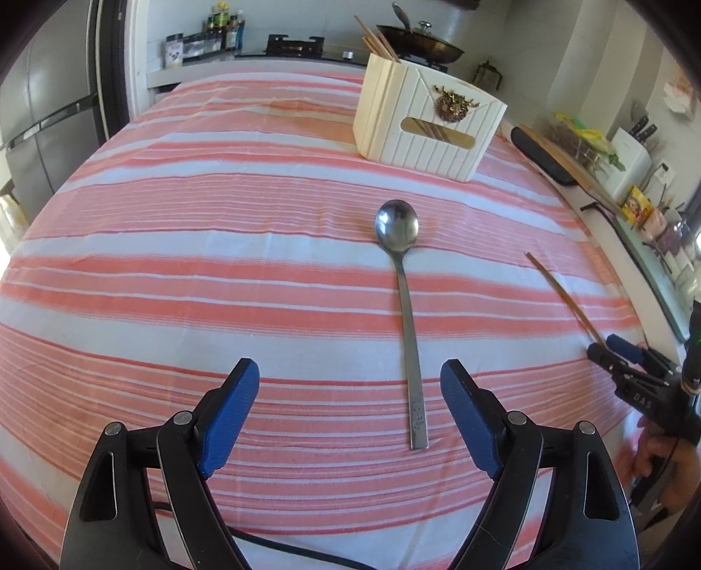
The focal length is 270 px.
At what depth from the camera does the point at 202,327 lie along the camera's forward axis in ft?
0.450

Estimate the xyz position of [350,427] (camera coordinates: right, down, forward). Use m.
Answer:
(0.001, 0.068, 0.123)

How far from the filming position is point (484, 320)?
181 millimetres

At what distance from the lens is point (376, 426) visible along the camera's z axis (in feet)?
0.410

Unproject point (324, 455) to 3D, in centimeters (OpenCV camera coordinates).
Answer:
(-1.1, 7.9, 11.2)

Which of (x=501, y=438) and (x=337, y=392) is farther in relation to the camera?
(x=337, y=392)

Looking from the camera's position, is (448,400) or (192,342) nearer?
(448,400)

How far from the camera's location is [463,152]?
0.273 metres

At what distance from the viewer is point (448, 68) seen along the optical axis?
0.868 meters

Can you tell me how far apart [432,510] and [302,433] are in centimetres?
8.0

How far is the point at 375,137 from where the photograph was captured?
0.871 ft

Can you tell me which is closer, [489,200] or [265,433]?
[265,433]

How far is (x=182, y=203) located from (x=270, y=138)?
14.7 cm

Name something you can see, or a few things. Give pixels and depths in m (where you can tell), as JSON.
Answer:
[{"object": "white utensil box", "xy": [427, 125], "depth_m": 0.247}, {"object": "metal spoon", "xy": [405, 302], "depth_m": 0.176}, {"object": "fridge", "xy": [48, 109]}]

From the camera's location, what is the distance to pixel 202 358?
0.417 feet

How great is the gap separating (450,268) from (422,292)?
41 mm

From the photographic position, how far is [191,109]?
33.1 centimetres

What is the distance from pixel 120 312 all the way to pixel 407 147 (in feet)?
1.022
